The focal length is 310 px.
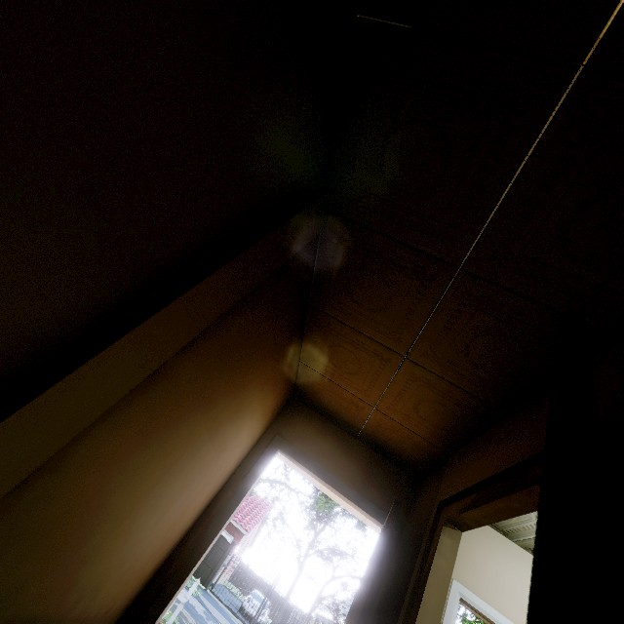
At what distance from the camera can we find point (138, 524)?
2133mm

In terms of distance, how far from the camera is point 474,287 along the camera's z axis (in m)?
1.95

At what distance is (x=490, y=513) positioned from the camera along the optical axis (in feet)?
6.93

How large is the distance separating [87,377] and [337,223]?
1.73 m

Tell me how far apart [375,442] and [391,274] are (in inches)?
98.3

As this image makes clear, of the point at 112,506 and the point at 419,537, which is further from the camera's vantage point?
the point at 419,537

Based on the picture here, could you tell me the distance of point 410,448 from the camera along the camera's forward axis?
351cm

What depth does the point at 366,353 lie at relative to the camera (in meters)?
2.93

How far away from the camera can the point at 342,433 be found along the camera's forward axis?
161 inches

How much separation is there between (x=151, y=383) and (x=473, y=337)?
2.02m

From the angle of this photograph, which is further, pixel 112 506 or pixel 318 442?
pixel 318 442

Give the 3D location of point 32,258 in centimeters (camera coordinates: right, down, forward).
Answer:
(-74, -14, 83)

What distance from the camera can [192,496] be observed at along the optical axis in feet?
9.17

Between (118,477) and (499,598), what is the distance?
387 centimetres

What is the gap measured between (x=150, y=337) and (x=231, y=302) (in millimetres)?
490

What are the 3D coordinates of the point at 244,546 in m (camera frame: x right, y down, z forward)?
(-6.16, 21.30, 28.34)

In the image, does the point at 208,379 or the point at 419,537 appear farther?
the point at 419,537

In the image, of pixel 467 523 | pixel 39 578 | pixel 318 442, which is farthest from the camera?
pixel 318 442

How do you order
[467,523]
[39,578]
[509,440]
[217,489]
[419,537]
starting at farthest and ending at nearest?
1. [217,489]
2. [419,537]
3. [467,523]
4. [509,440]
5. [39,578]

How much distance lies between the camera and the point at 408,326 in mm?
2443

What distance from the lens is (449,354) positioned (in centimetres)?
238

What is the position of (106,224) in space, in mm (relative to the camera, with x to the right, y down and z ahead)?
(-627, -266, 953)

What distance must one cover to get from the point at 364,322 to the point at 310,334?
742mm
